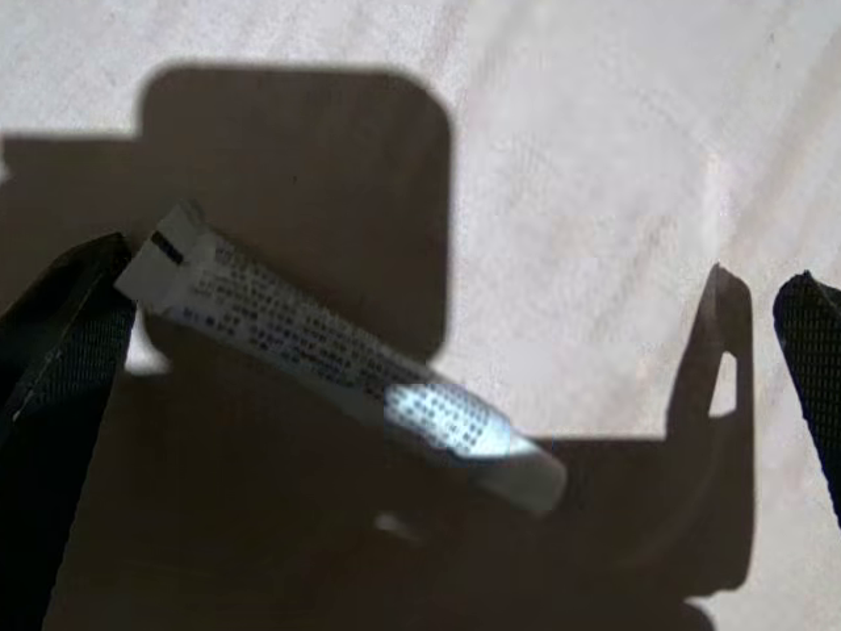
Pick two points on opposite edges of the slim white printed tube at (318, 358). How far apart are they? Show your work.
Actual size ≈ 7.9 cm
Edge pixels: (144, 244), (550, 510)
Size in the image = √((550 − 144)² + (510 − 244)²) = 485 px
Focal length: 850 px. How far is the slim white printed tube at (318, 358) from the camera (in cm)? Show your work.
Depth = focal length × actual size ÷ size in the image = 850 × 7.9 ÷ 485 = 13.8 cm
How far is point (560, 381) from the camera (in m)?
0.143
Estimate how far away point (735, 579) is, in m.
0.152
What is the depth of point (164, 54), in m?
0.127
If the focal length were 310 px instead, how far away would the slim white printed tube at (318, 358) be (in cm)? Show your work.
Depth = focal length × actual size ÷ size in the image = 310 × 7.9 ÷ 485 = 5.0 cm
